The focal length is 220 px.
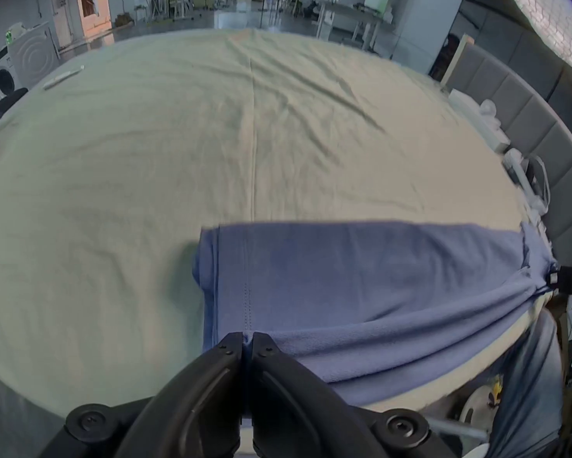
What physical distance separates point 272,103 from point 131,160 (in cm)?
20.9

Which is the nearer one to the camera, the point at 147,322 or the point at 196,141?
the point at 147,322

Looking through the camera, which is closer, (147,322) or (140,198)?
(147,322)

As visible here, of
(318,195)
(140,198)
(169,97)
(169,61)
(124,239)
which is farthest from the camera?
(169,61)

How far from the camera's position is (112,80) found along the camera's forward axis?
0.973ft

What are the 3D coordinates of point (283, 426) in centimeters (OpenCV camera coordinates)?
(0.2, 7.1, 5.9)

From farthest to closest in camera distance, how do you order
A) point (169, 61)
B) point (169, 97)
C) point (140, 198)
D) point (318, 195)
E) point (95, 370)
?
point (169, 61)
point (169, 97)
point (318, 195)
point (140, 198)
point (95, 370)

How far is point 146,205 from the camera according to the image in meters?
0.168

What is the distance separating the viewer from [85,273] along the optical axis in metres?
0.125

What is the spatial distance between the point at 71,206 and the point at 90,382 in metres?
0.170

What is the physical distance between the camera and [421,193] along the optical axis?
26.0 cm

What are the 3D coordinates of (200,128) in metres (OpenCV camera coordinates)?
(-0.100, -0.124, 0.234)

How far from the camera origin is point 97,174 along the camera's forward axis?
17.4 cm

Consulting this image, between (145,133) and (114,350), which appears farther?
(145,133)

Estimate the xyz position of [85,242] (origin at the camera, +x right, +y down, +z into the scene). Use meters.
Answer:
(-0.174, 0.010, 0.137)

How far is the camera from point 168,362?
114mm

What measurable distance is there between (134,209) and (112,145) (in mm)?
118

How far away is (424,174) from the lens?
28.8 centimetres

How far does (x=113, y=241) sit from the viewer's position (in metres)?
0.145

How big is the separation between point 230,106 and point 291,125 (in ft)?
0.292

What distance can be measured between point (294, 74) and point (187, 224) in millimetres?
381

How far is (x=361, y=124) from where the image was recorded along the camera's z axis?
1.027 ft

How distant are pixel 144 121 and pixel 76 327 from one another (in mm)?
255
